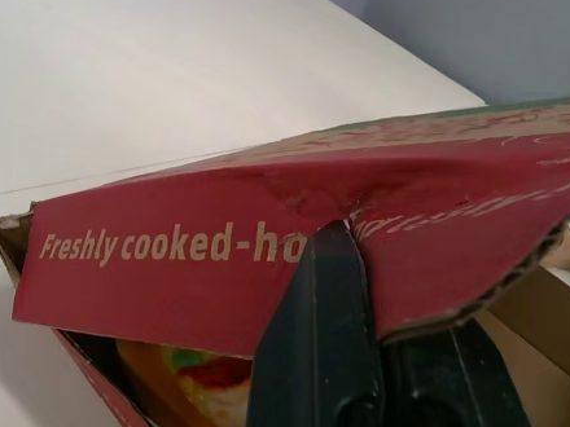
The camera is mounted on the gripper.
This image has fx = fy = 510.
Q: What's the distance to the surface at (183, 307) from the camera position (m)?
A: approximately 0.120 meters
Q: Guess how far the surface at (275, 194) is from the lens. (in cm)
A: approximately 11.1 centimeters
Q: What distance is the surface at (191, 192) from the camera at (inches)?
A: approximately 5.1 inches
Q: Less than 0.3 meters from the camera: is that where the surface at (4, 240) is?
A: yes
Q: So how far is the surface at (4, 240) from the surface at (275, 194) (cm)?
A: approximately 13.9 centimeters
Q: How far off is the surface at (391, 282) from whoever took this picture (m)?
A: approximately 0.070 meters
